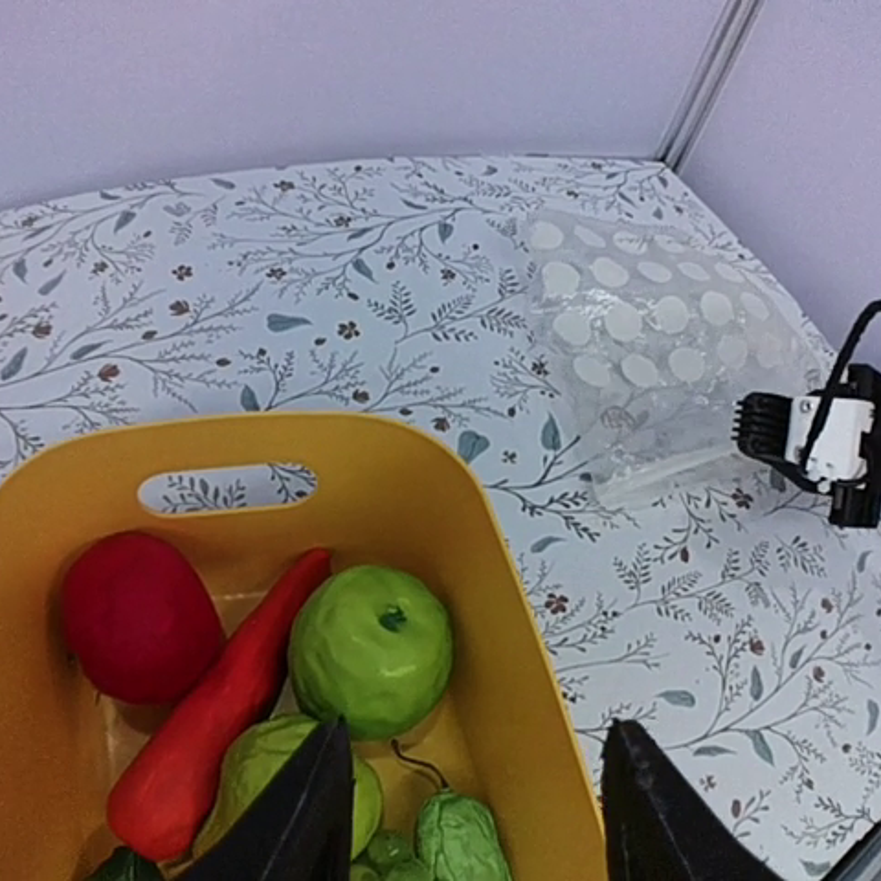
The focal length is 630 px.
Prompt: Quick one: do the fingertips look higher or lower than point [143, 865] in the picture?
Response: higher

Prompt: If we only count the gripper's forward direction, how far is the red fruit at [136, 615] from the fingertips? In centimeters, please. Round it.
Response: 10 centimeters

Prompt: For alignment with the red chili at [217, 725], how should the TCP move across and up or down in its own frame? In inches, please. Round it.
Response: 4 inches left, then 5 inches down

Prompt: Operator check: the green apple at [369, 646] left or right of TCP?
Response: left

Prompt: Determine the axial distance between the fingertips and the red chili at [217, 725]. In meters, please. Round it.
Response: 0.09 meters

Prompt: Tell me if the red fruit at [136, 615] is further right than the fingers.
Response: no

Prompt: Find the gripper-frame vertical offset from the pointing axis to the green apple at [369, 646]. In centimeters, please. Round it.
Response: 9 centimeters down

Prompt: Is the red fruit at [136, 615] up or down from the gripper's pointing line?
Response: down

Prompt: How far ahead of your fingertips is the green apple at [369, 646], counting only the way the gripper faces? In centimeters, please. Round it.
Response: 12 centimeters

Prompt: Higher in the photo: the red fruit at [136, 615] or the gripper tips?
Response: the red fruit at [136, 615]

